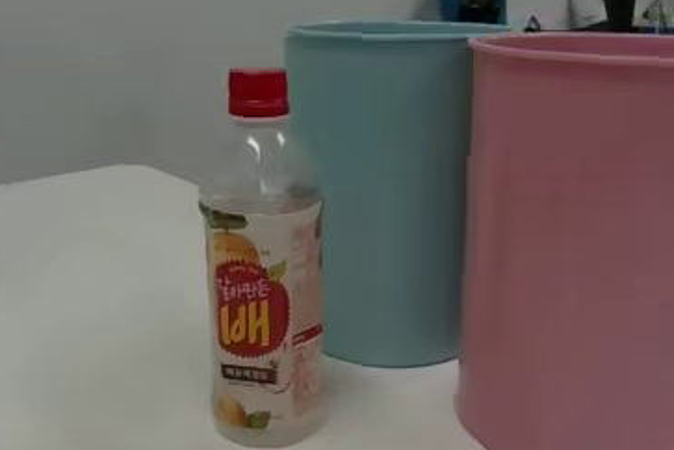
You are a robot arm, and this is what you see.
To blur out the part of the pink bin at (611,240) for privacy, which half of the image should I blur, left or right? right
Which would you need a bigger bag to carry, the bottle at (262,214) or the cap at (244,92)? the bottle
